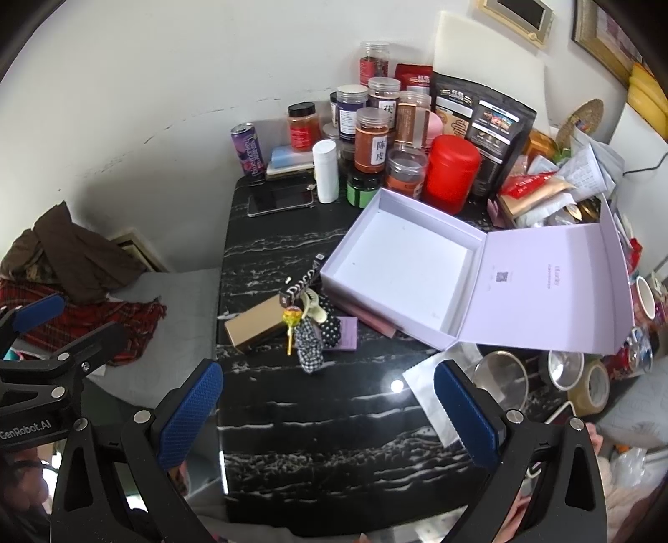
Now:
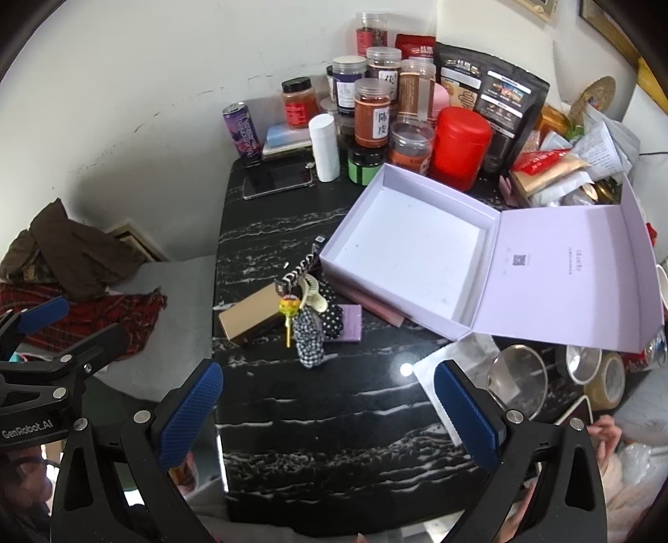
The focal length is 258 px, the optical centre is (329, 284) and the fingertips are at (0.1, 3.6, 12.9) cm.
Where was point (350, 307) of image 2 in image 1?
[347, 319]
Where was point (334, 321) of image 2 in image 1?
[332, 330]
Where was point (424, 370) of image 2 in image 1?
[415, 377]
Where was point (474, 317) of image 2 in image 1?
[460, 328]
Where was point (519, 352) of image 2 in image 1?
[502, 360]
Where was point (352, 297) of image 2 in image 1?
[349, 310]
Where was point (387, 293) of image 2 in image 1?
[381, 307]
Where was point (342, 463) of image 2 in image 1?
[338, 463]
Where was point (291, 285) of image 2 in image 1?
[294, 297]
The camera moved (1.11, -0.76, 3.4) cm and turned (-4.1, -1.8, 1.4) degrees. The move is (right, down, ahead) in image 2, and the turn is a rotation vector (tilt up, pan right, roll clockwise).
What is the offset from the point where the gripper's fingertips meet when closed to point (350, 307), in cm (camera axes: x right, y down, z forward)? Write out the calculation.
In image 1: (347, 319)
Lens distortion: small
Corrected for the turn = (347, 319) rotated by (4.1, 1.8, -1.4) degrees = (356, 300)
Disparity in y = 300 - 307 = -7 px, too small to triangulate
Estimated depth ≈ 35.1 cm
Right of the camera = (x - centre x) × depth / focal length = (350 - 329) × 35.1 / 258 = 2.9 cm
Down from the camera = (y - centre y) × depth / focal length = (307 - 284) × 35.1 / 258 = 3.1 cm
Offset = (right, down, depth) - fingertips = (2.9, 3.1, 35.1) - (0.1, 3.6, 12.9) = (2.8, -0.5, 22.2) cm
If I closed now, would that point be between the fingertips? no
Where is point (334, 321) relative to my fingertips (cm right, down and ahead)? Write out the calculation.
In image 1: (332, 330)
Lens distortion: too large to triangulate
Estimated depth ≈ 31.8 cm
Right of the camera = (x - centre x) × depth / focal length = (334 - 329) × 31.8 / 258 = 0.6 cm
Down from the camera = (y - centre y) × depth / focal length = (321 - 284) × 31.8 / 258 = 4.6 cm
Offset = (right, down, depth) - fingertips = (0.6, 4.6, 31.8) - (0.1, 3.6, 12.9) = (0.5, 1.0, 18.9) cm
If I closed now, would that point be between the fingertips? no
